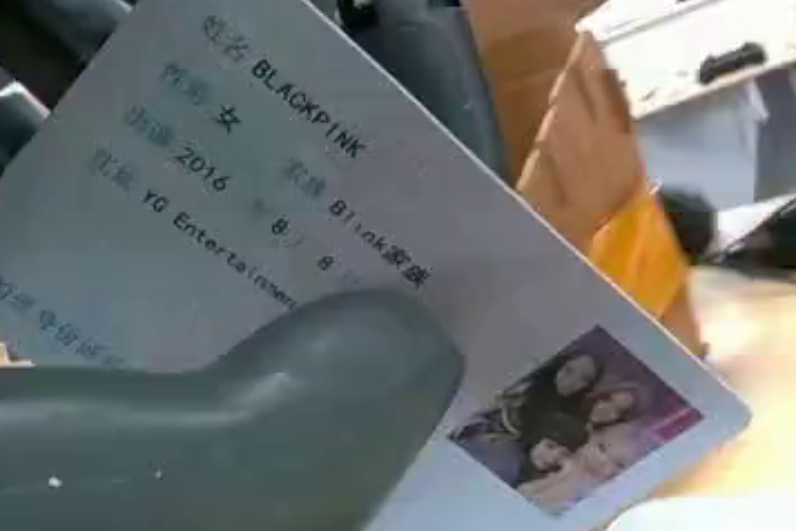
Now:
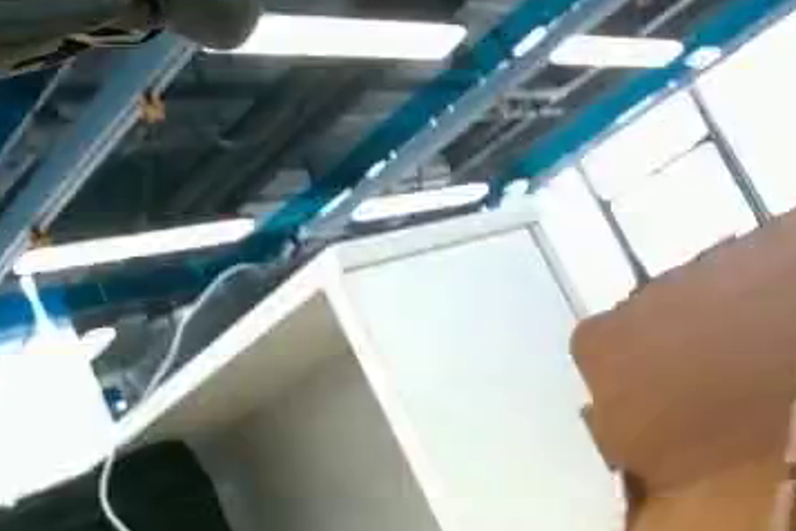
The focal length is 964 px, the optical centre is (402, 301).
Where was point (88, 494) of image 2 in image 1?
out of view
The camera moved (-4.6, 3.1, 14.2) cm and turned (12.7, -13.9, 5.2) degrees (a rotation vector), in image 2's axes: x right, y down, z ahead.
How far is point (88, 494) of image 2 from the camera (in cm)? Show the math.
Same point in image 1: out of view, so can't triangulate
Depth ≈ 82.9 cm
